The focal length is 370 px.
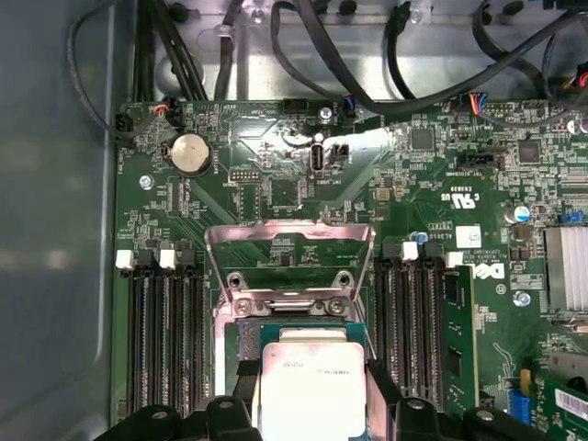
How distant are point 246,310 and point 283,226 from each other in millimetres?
46

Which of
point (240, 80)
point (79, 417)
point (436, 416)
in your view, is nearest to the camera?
point (436, 416)

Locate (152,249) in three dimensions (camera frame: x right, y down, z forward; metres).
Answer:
(-0.072, 0.013, 0.188)

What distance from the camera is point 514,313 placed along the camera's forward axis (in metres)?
0.19

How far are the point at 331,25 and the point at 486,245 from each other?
0.15 metres

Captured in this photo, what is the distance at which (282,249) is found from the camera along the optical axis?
0.19 metres

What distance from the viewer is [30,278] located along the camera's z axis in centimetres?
13.1

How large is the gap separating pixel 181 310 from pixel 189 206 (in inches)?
2.11

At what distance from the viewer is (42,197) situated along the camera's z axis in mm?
138

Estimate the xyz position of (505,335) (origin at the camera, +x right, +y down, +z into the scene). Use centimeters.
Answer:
(11.0, 5.8, 18.6)

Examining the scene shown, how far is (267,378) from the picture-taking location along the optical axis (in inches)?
5.80

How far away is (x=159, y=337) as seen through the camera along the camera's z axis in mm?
180

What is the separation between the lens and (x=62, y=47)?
0.15m

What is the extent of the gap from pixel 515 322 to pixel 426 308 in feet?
0.16

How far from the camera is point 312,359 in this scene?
149 millimetres

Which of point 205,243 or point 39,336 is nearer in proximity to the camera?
point 39,336

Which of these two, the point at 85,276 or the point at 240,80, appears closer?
the point at 85,276

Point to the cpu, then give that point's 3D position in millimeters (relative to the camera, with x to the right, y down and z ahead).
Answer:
[311,380], at (8, 63, 147)
